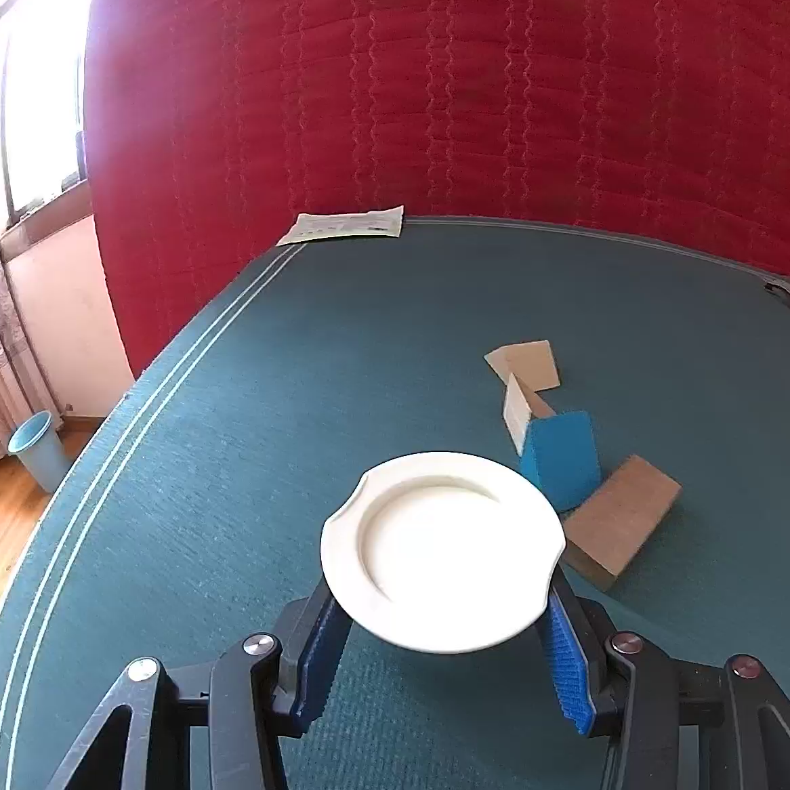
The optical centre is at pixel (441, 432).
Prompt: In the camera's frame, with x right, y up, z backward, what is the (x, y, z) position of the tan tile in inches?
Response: [1.8, 1.9, -8.7]

